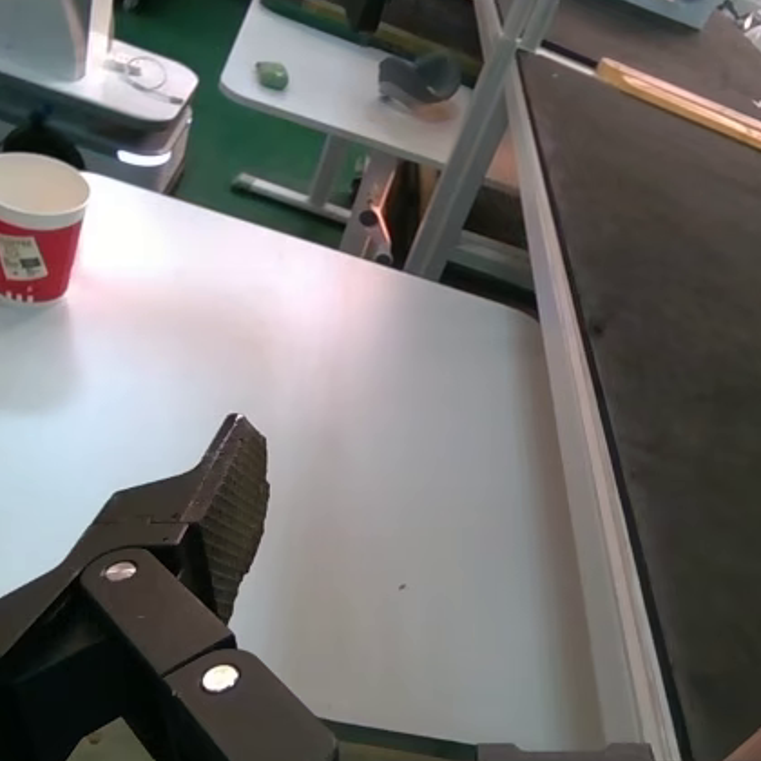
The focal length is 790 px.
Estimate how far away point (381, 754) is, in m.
0.491
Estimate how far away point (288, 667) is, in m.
0.514
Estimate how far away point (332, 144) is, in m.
2.411
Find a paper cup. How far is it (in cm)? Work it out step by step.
Pixel: (29, 187)
Edges: (30, 154), (30, 301)
Apparent size = 301 - 154 = 147 px
Actual size ≈ 11.9 cm
Distance from the camera = focal length * actual size / apparent size = 790 * 11.9 / 147 = 64.0 cm
